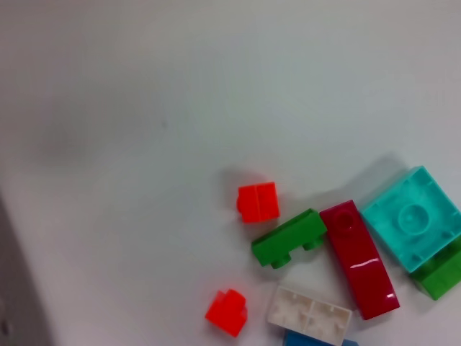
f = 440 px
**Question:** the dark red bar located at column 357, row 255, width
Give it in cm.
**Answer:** Somewhere near 1.5 centimeters.

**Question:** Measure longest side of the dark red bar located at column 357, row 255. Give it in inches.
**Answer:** 1.9 inches or so.

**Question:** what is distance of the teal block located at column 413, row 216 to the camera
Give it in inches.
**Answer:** The depth is 7.2 inches.

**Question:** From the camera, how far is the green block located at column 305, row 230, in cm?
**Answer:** 18.1 centimeters or so.

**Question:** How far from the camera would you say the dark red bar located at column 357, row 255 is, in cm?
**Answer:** 18.3 centimeters, roughly.

